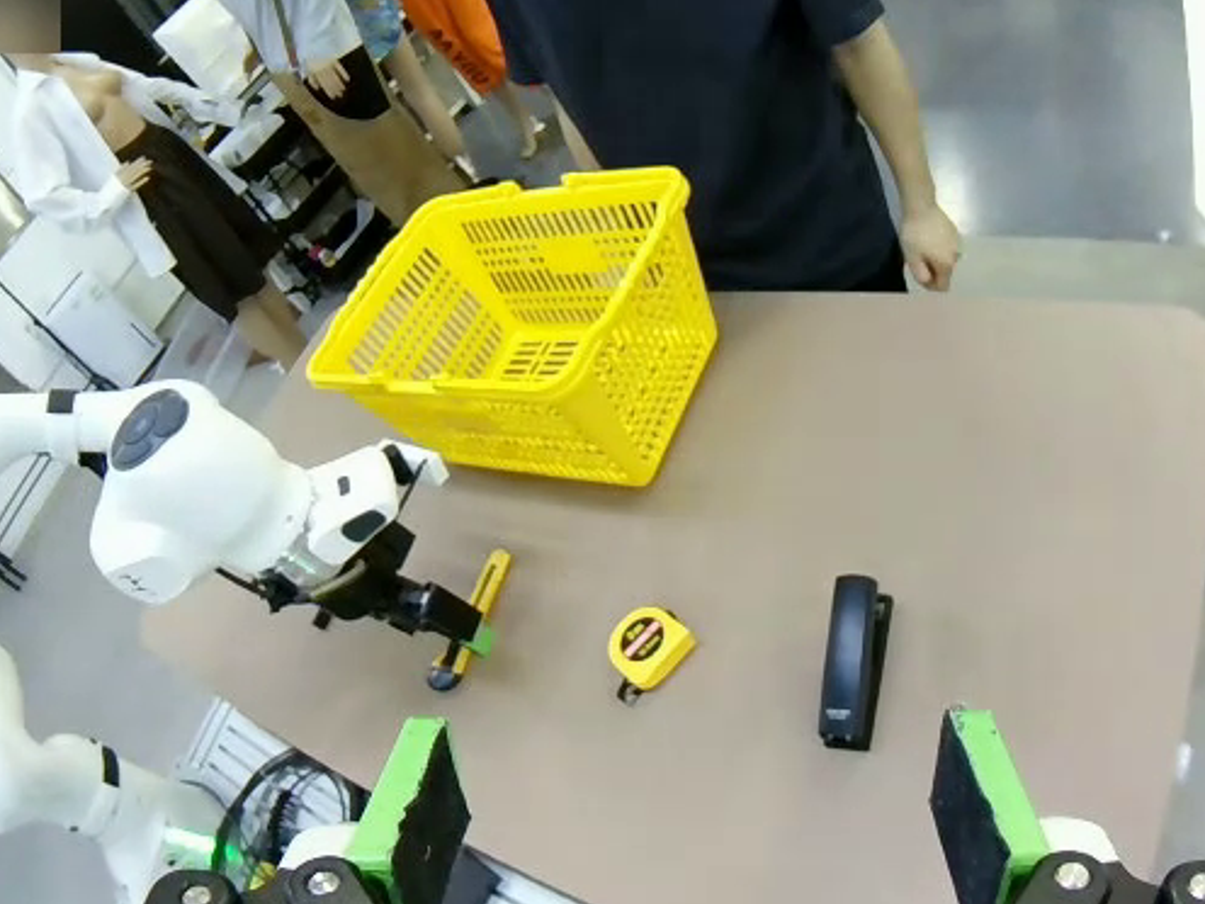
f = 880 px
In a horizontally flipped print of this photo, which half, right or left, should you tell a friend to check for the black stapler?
left
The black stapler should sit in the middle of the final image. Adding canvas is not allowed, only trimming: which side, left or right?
left
